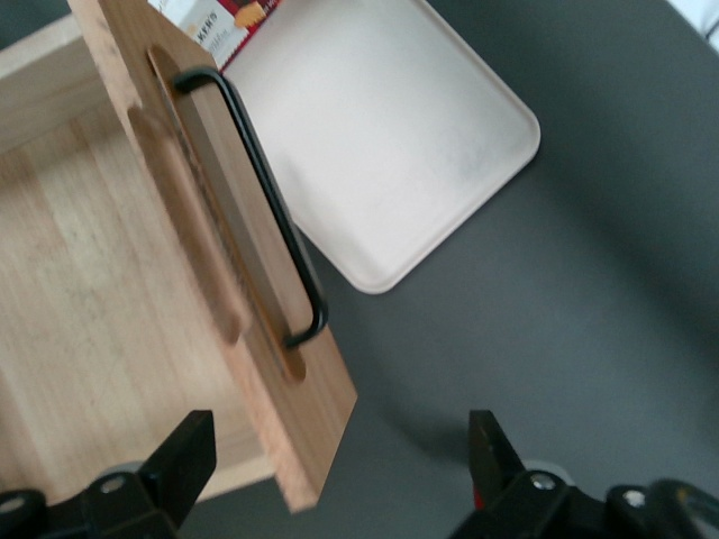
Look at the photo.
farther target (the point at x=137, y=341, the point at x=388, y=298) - The point at x=388, y=298.
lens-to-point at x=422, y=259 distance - 49.6 cm.
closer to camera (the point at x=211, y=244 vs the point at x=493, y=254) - The point at x=211, y=244.
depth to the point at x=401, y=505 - 54.3 cm.
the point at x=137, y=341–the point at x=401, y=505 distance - 39.2 cm.
